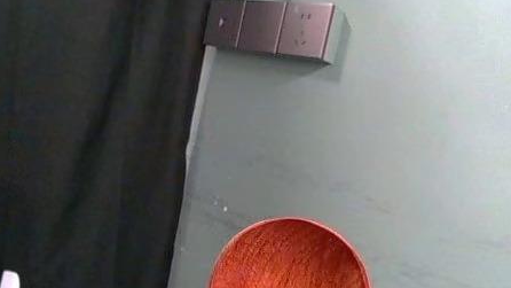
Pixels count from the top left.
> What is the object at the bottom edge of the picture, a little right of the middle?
It is a round, reddish-brown object that looks like a wooden bowl.
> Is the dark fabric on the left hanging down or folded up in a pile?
Hanging down
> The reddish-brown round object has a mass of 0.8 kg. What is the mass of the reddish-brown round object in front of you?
The reddish-brown round object has a mass of 0.8 kg.
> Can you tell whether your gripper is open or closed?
No, too little of the gripper is in view to tell whether it is open or closed.
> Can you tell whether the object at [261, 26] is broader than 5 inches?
no
